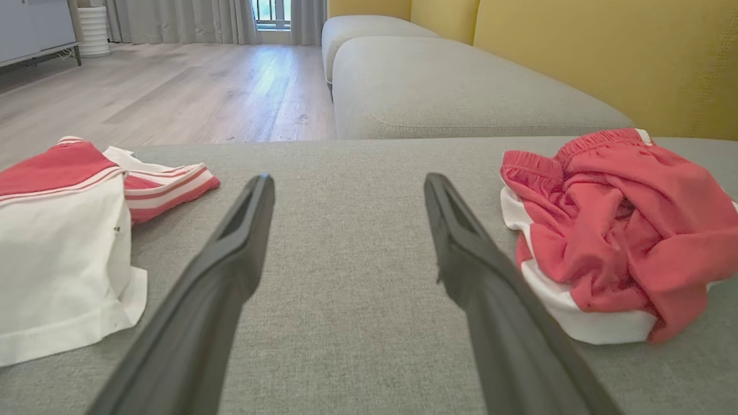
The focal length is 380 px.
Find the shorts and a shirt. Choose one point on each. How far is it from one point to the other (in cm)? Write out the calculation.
Shorts: pixel (627, 225), depth: about 24.0 cm
Shirt: pixel (35, 239), depth: about 21.7 cm
Gap across the image: about 36.2 cm
Depth gap = 24.0 - 21.7 = 2.3 cm
Distance = sqrt(gap across the image^2 + depth gap^2) = sqrt(36.2^2 + 2.3^2) = 36.3 cm
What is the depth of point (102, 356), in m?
0.202
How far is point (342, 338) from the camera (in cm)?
21.6
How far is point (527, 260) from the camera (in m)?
0.253
